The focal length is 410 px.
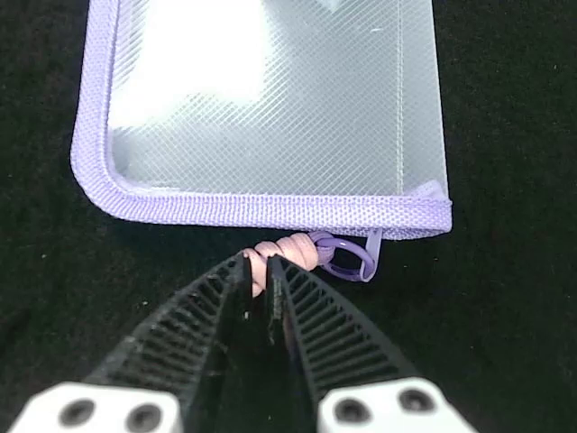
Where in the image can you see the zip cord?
(293, 248)

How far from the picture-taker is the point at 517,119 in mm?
189

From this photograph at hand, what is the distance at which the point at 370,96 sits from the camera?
0.577 feet

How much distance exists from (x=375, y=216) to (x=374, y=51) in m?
0.080

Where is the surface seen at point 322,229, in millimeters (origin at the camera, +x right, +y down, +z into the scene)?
(14, 6, 150)

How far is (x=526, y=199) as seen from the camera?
0.181 meters

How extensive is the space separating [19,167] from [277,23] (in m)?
0.117

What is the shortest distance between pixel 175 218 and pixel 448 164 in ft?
0.387

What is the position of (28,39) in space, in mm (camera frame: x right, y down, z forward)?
(-100, -68, 161)

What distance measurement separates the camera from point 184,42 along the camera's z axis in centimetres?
16.8

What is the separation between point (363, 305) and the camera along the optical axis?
0.524ft

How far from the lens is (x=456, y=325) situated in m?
0.165

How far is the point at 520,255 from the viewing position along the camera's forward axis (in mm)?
176

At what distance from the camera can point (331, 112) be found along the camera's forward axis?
0.563ft

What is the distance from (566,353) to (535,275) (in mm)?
34
